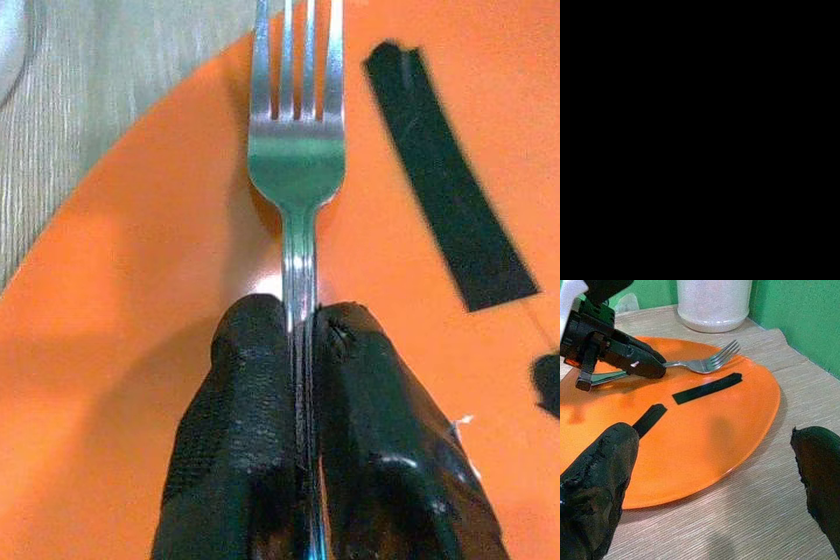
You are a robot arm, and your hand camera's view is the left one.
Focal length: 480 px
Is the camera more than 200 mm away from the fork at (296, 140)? no
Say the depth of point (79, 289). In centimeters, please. about 11.3 cm
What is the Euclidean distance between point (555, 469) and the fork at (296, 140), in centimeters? about 9.3 cm
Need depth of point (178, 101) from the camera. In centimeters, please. about 12.9 cm
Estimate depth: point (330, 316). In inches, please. about 3.4 in
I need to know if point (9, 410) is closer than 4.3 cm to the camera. no
